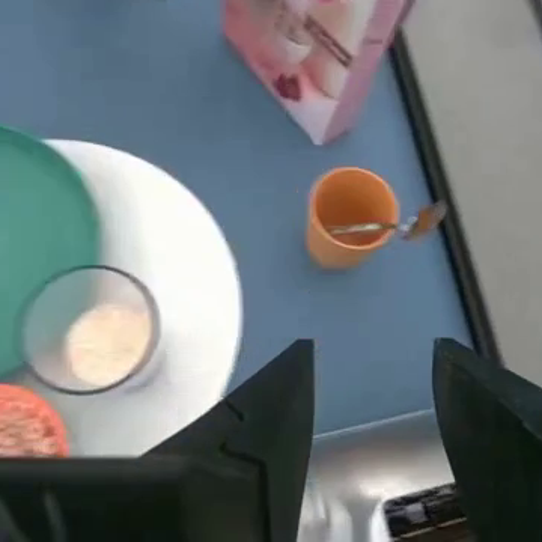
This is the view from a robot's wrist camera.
Could you estimate how far the orange cup at [350, 197] is from the camera?
~0.46m.

